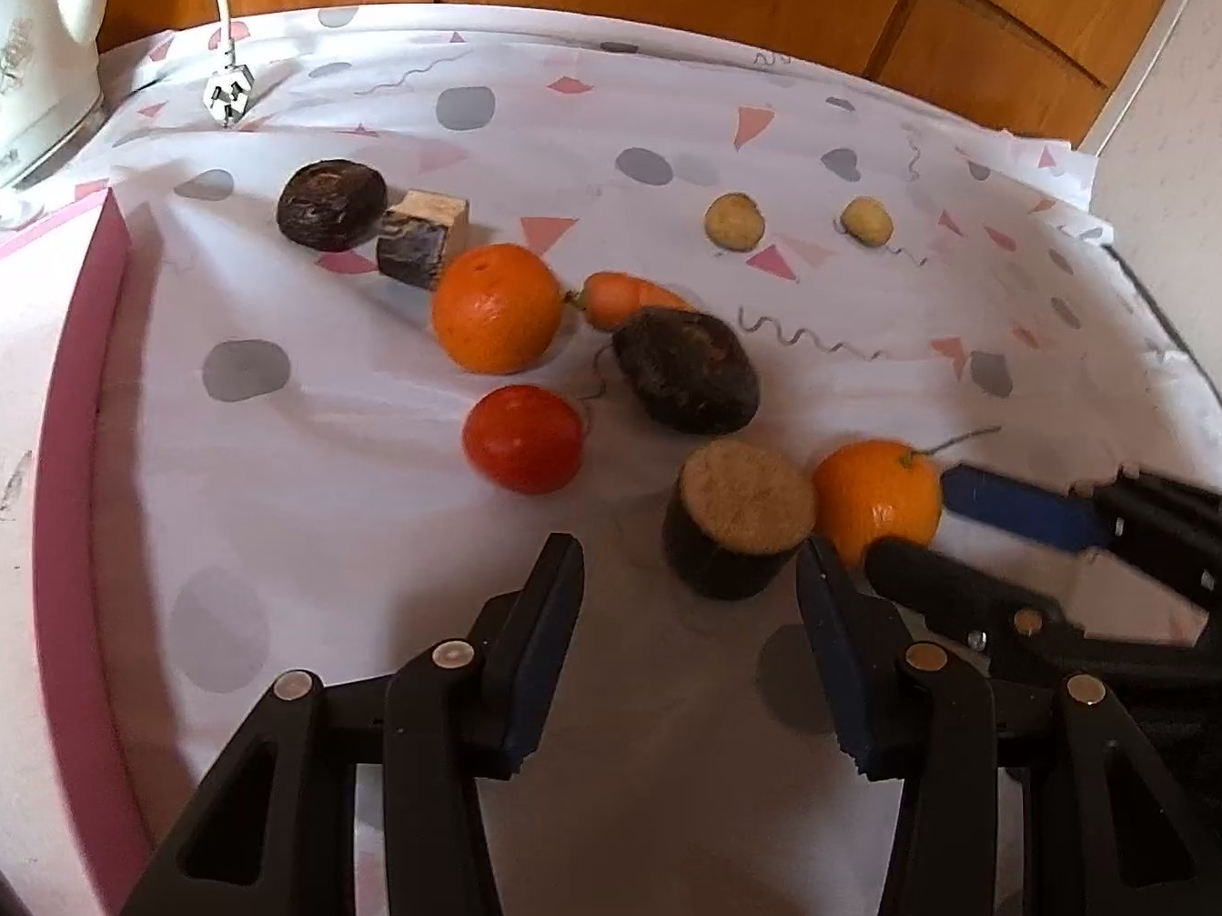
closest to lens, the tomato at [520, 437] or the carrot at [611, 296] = the tomato
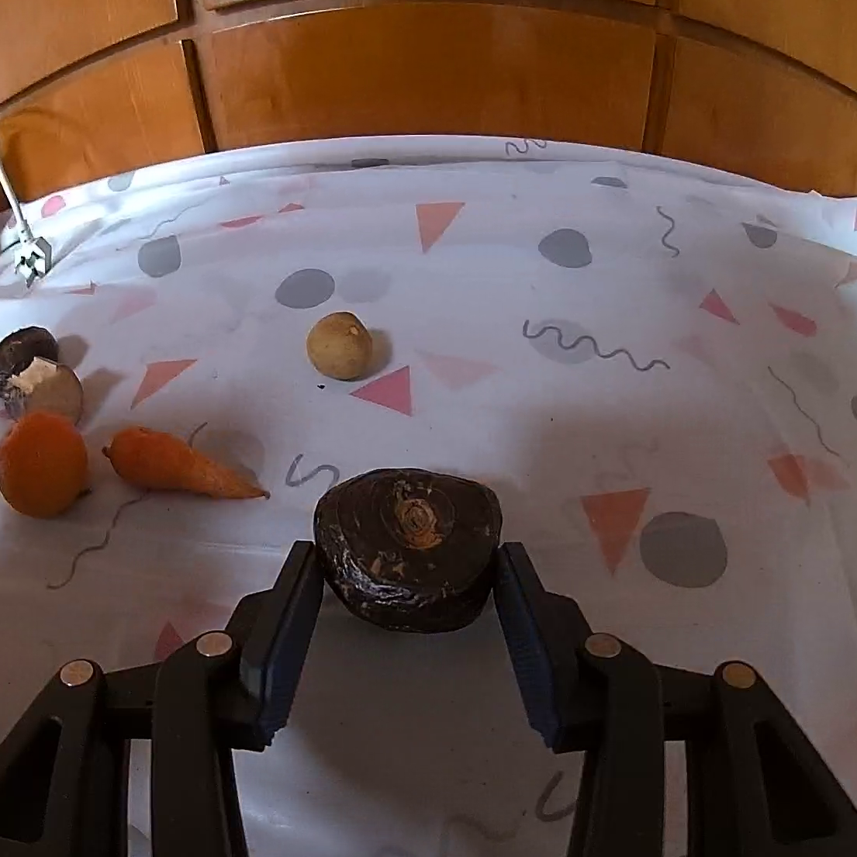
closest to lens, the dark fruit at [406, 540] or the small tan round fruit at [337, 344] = the dark fruit
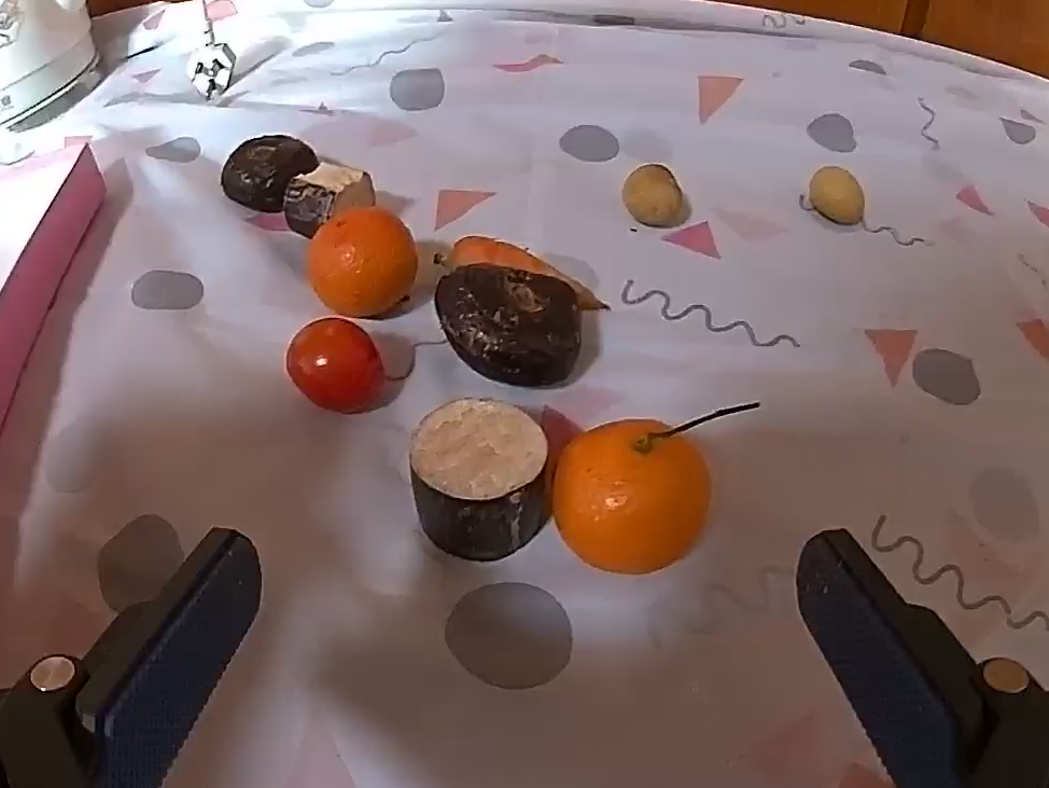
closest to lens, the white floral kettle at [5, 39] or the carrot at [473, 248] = the carrot
